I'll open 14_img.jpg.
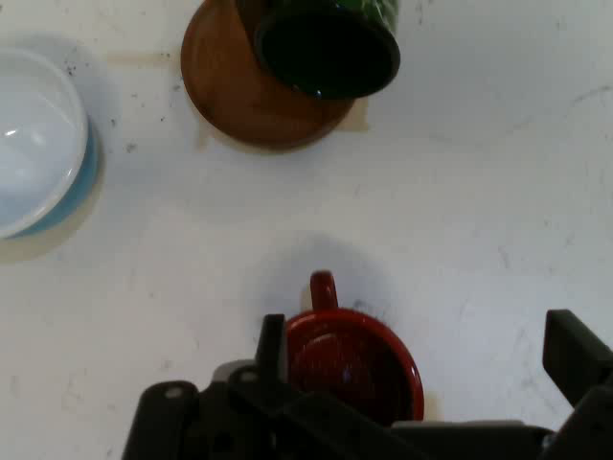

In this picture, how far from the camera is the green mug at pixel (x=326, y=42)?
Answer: The depth is 38.4 centimetres.
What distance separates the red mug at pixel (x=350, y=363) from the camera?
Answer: Close to 38.8 centimetres.
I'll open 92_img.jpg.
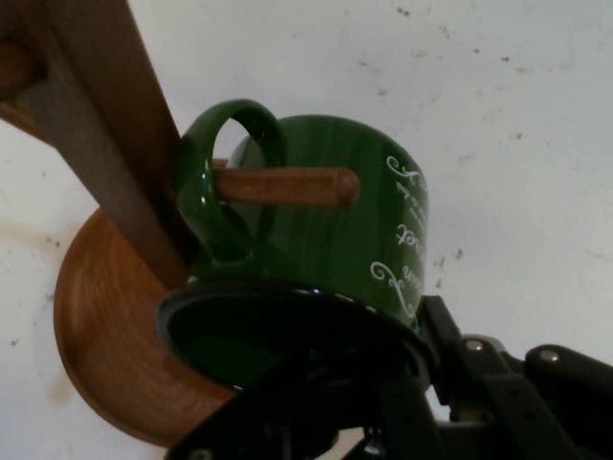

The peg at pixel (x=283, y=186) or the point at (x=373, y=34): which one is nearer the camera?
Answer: The peg at pixel (x=283, y=186) is closest.
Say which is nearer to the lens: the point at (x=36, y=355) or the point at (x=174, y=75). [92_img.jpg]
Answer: The point at (x=36, y=355) is closer to the camera.
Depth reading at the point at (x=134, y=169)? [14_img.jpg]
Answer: Around 46.7 centimetres.
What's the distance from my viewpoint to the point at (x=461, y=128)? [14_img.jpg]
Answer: The point at (x=461, y=128) sits about 44.0 centimetres away.
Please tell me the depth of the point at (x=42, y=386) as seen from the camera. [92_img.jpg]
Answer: Roughly 29.0 centimetres.
